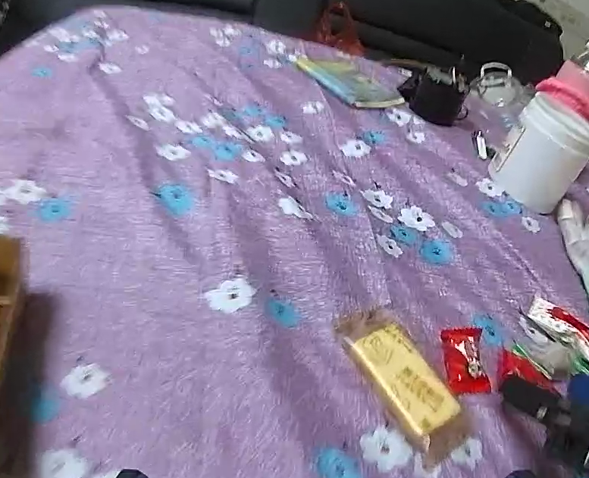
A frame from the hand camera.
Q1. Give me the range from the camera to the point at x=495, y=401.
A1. about 252mm

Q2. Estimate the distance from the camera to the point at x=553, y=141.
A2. about 396mm

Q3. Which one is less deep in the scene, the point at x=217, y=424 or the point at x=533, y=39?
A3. the point at x=217, y=424

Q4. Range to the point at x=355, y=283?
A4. about 289mm

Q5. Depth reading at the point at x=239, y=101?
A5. about 440mm

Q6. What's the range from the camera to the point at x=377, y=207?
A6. about 363mm

